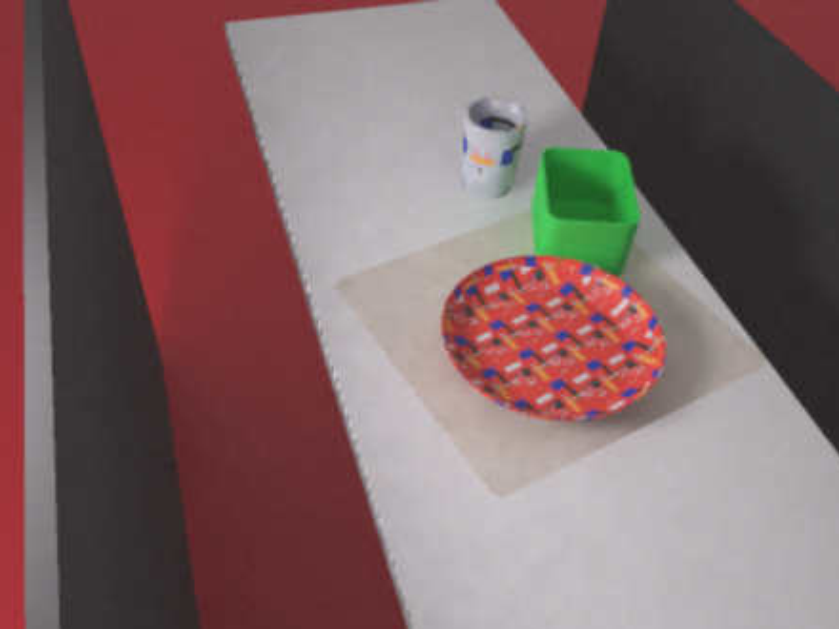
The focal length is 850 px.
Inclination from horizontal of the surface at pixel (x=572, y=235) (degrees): 90
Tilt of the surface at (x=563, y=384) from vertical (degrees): 90
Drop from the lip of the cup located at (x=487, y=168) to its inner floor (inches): 4.1
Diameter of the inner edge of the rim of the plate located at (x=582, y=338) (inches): 10.2
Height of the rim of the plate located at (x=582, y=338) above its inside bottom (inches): 1.2
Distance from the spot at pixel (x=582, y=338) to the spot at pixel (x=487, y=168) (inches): 11.5
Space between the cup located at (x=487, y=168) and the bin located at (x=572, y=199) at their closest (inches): 1.3
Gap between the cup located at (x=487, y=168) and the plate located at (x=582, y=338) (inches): 6.2
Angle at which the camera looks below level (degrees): 45
